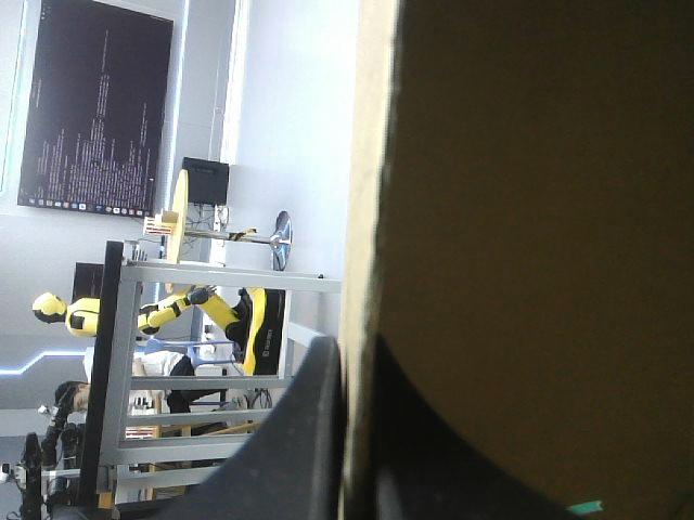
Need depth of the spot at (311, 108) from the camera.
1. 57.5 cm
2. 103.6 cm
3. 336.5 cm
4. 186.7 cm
3
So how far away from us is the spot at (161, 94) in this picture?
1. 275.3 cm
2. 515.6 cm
2
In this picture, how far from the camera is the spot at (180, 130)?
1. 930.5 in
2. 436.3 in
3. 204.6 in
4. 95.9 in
3
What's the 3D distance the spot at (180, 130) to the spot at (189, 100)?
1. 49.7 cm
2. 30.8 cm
2
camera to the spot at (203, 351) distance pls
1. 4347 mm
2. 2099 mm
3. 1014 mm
1
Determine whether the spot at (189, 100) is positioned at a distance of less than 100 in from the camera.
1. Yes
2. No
2
